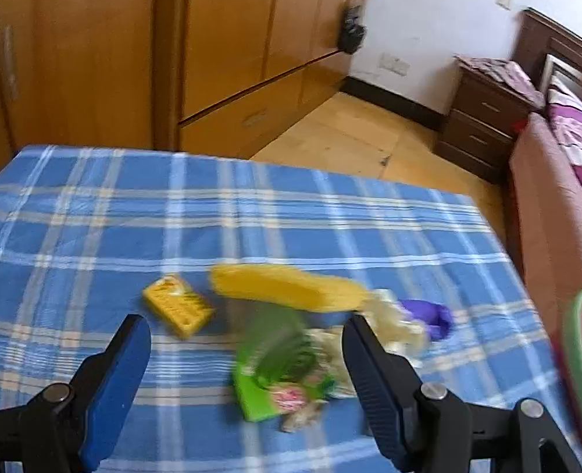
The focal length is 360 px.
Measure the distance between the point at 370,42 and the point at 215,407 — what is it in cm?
221.5

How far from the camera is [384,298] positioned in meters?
0.215

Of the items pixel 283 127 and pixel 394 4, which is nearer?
pixel 283 127

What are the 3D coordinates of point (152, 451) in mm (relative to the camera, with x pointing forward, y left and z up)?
(163, 74, -121)

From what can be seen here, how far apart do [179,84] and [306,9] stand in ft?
2.226

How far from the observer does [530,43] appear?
1461mm

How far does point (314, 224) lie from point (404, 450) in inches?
10.69

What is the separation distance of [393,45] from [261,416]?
86.37 inches

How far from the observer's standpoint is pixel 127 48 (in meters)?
0.624

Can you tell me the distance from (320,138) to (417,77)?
2.824 feet

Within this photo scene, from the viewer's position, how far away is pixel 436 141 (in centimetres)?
177.9

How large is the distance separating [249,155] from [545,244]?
3.611 ft

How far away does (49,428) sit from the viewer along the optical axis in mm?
54

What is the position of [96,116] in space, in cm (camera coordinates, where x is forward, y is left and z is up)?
(65.5, 41.1, 25.9)

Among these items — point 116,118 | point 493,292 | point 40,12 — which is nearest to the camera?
point 493,292

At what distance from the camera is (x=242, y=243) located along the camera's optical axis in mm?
293

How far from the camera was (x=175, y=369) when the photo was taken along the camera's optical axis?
8.01 inches

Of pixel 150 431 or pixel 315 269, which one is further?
pixel 315 269

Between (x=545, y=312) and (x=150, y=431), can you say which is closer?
(x=150, y=431)

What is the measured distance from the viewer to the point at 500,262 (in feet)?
1.173

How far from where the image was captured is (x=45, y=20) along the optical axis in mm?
444

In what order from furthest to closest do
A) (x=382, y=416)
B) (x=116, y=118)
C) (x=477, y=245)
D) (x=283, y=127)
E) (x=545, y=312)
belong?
(x=283, y=127) > (x=545, y=312) > (x=116, y=118) > (x=477, y=245) > (x=382, y=416)

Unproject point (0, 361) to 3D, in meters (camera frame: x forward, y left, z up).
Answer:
(0.165, 0.185, -0.084)
